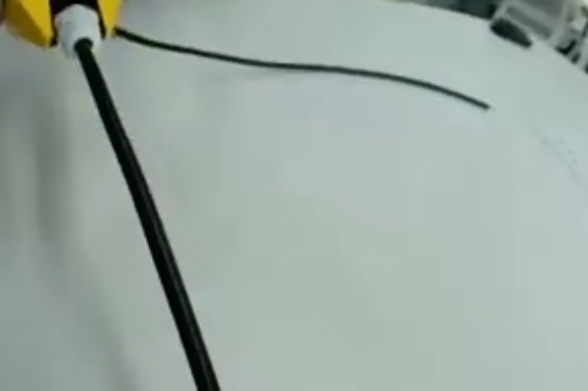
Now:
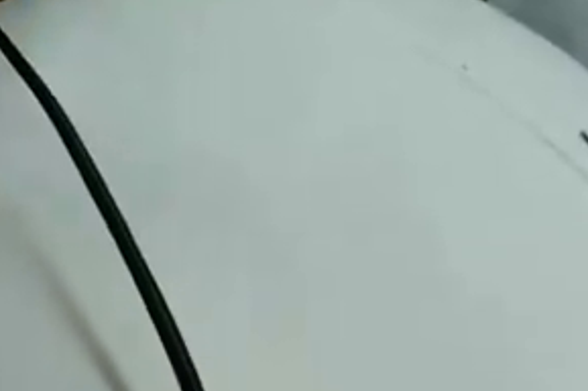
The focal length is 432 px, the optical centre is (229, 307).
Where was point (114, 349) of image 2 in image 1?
out of view
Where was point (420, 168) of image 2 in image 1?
[511, 259]
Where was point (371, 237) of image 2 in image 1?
[449, 328]
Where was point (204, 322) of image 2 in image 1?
[265, 386]
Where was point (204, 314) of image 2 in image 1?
[267, 377]
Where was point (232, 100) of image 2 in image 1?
[338, 152]
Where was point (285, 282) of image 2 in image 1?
[355, 360]
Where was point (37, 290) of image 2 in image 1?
[106, 312]
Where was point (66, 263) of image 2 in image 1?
[140, 292]
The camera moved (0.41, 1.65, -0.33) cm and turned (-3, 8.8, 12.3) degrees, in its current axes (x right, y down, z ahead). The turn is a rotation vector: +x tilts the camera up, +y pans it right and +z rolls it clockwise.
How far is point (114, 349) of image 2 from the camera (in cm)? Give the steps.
Match in image 1: out of view, so can't triangulate
Depth ≈ 17.9 cm
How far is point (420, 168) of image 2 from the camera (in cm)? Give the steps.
Match in image 1: (511, 259)
Lens distortion: too large to triangulate
Depth ≈ 26.6 cm
